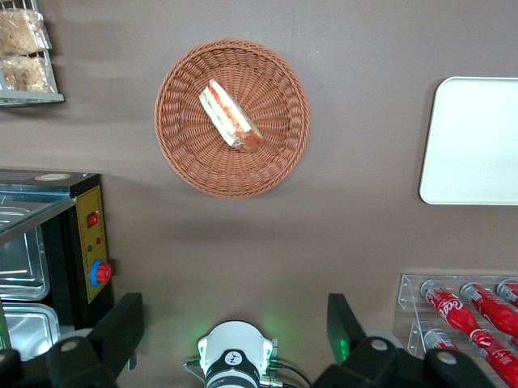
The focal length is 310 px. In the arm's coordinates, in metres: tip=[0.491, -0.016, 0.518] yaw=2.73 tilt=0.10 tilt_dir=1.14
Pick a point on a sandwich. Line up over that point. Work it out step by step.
Sandwich: at (230, 115)
Where the gripper would land: (254, 159)
Offset right in the picture ≈ -0.037 m
Offset up in the picture ≈ 0.091 m
Picture right, in the arm's axes = (cos(yaw), sin(yaw)) = (cos(2.73), sin(2.73)) = (-0.916, 0.400)
Picture up, in the arm's axes = (-sin(yaw), cos(yaw)) = (-0.400, -0.916)
Move = offset right * picture right + offset up * picture up = -0.037 * (-0.916, 0.400) + 0.091 * (-0.400, -0.916) = (-0.003, -0.098) m
New position = tip + move = (0.491, -0.016) + (-0.003, -0.098) = (0.488, -0.114) m
Length of the move = sqrt((-0.003)^2 + (-0.098)^2) = 0.098 m
Already lined up (within 0.02 m)? 0.098 >= 0.02, so no
